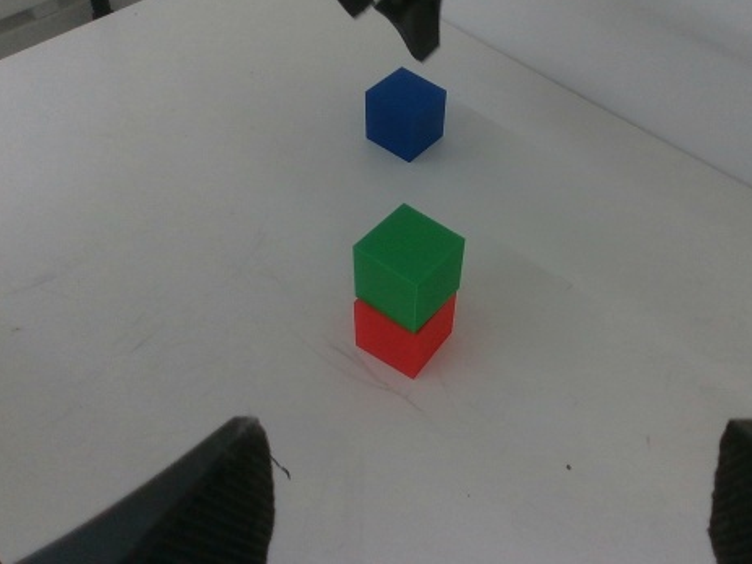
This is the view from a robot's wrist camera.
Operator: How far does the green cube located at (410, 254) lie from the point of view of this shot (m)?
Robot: I'd estimate 0.446 meters.
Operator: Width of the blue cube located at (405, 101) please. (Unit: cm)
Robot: Best guess: 7.8 centimeters.
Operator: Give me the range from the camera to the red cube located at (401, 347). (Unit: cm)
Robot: That's 49.8 centimeters.
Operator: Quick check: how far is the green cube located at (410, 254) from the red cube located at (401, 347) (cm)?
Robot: Straight line: 8.2 centimeters.
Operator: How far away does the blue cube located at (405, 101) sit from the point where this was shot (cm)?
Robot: It's roughly 63.2 centimeters from the lens.
